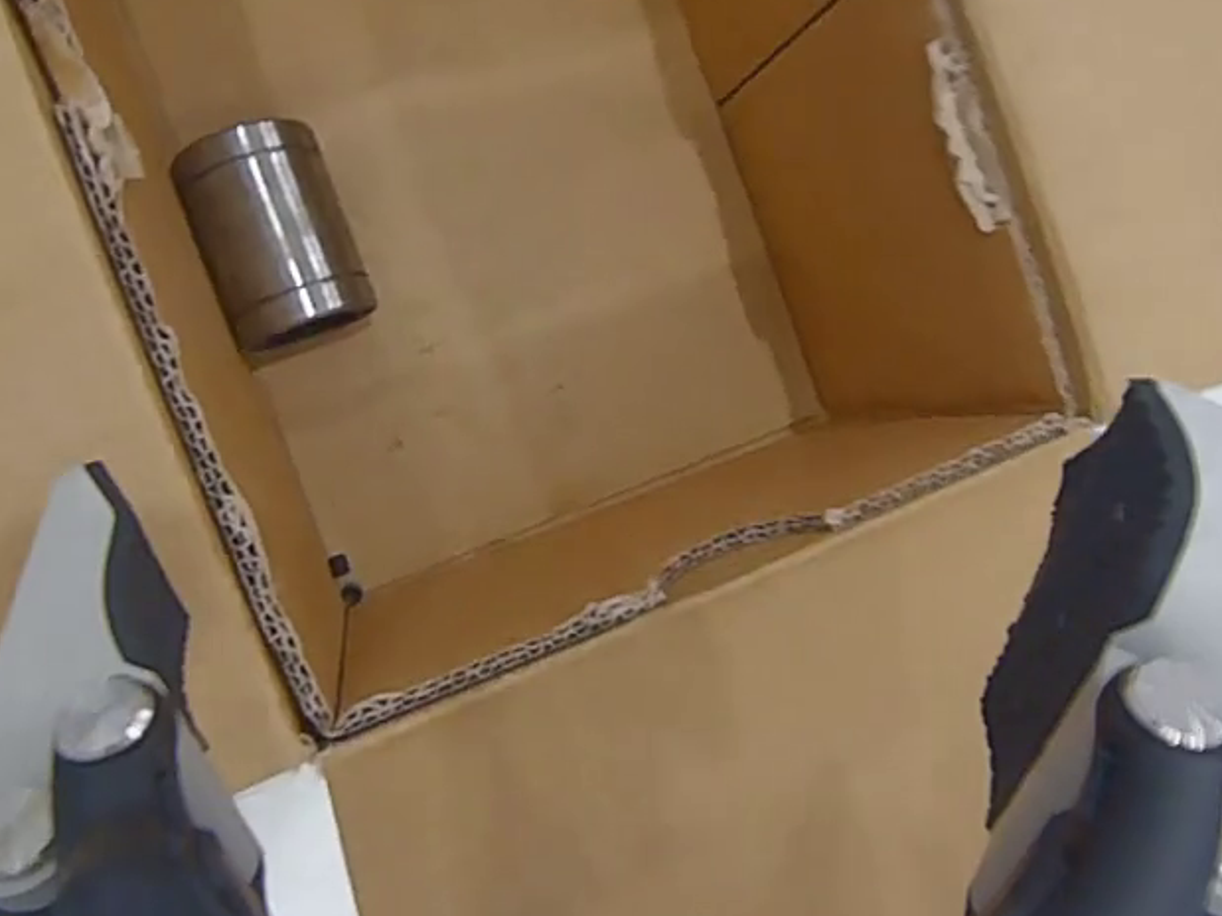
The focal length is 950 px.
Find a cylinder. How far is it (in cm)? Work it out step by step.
Location: (271, 229)
Opposite edges: (231, 126), (311, 336)
Span in pixels = √((311 − 231)² + (336 − 126)²) = 225 px
True span ≈ 7.4 cm
Distance = focal length × true span / span in pixels = 950 × 7.4 / 225 = 31.2 cm
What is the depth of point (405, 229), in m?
0.37
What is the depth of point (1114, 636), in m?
0.08
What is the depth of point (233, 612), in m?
0.21
